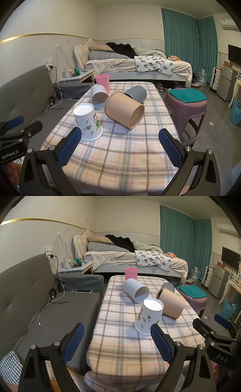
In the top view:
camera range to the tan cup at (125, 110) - 0.225 m
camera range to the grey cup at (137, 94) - 0.310 m
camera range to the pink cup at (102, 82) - 0.420 m
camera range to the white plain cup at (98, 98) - 0.350 m
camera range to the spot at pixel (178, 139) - 0.196 m
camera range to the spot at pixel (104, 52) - 1.575 m
